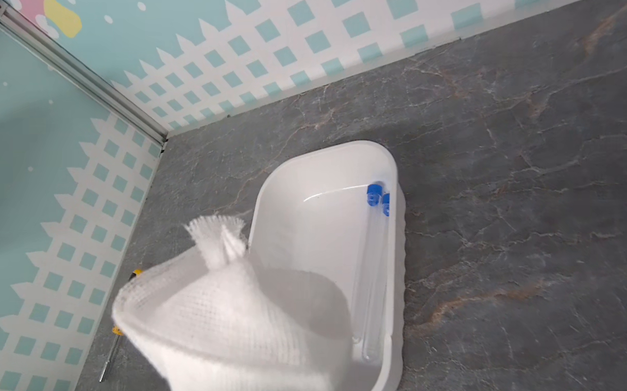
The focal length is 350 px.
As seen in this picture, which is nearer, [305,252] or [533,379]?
[533,379]

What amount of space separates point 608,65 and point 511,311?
0.221 meters

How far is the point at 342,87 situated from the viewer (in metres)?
0.540

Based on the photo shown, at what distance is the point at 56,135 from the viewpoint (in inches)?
24.68

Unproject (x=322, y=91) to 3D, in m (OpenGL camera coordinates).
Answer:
(0.007, 0.148, -0.560)

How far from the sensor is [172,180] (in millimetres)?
681

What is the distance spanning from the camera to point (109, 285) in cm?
69.8

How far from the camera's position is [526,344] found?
29.9cm

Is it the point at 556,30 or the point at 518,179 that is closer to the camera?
the point at 518,179

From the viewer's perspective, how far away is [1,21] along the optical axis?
54.8 cm

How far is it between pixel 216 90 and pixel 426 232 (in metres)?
0.491

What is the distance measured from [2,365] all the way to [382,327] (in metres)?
0.667

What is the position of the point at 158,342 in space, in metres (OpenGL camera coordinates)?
(-0.034, -0.030, -0.069)

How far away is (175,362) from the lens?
0.068 m

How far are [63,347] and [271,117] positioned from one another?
599 mm

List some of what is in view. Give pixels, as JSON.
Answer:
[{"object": "bunched white cloth", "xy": [231, 325]}]

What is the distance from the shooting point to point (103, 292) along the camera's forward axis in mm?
682

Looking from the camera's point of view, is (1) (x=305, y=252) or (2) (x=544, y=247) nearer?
(2) (x=544, y=247)
